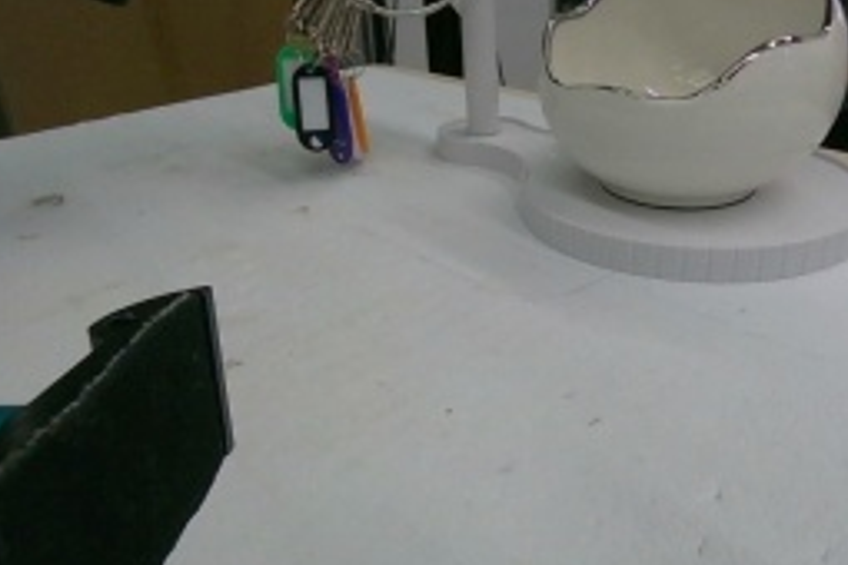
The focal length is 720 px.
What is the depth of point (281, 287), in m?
0.305
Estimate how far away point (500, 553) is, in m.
0.173
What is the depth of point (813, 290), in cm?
28.1
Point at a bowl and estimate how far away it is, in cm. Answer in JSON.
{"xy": [729, 34], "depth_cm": 35.0}
